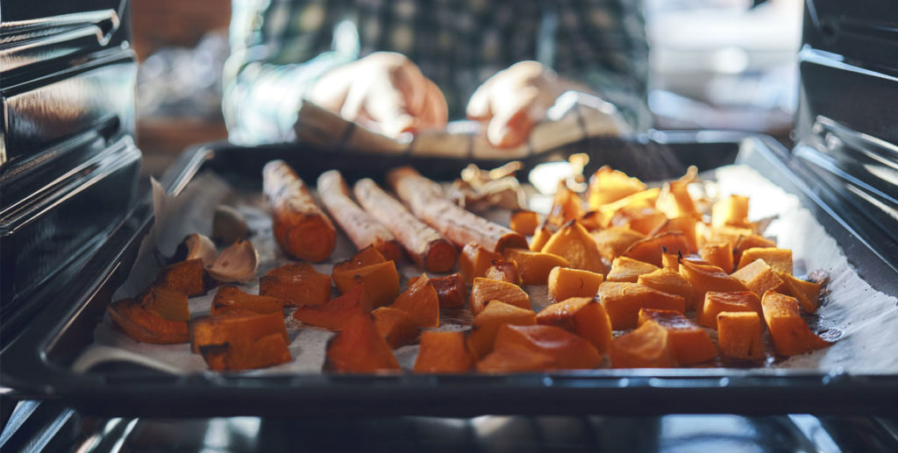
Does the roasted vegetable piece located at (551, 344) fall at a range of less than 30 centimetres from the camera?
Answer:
no
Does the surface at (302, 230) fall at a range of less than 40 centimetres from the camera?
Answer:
no
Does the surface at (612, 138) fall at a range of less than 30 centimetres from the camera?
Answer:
no
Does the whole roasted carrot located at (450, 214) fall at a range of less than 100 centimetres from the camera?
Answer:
yes
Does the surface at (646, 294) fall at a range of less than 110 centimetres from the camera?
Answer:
yes
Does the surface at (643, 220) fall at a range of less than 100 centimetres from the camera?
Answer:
yes
